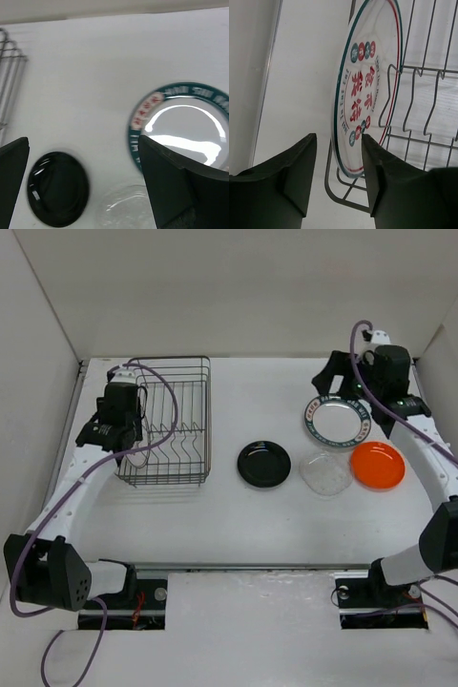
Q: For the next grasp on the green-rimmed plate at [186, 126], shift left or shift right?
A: right
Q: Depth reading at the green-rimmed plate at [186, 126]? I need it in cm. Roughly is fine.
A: roughly 35 centimeters
